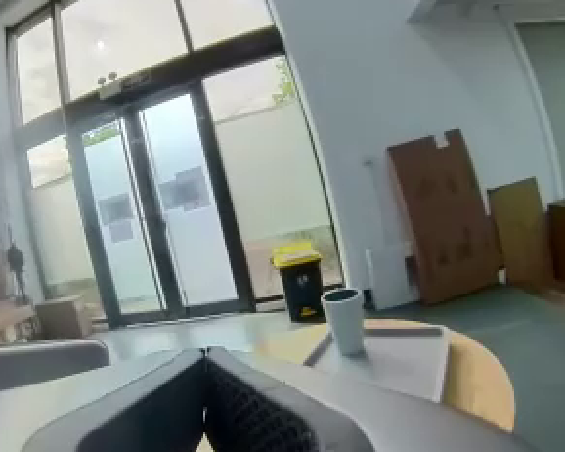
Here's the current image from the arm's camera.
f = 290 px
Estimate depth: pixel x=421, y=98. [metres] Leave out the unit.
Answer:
2.48
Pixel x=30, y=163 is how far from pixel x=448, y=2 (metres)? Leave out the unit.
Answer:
4.95
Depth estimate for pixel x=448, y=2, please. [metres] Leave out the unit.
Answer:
2.39
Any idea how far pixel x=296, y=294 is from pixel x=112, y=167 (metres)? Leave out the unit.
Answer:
2.24
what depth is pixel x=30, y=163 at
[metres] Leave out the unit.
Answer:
2.69
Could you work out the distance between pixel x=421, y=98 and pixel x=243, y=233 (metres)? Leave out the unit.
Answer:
2.03
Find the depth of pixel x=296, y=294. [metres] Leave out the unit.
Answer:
2.48
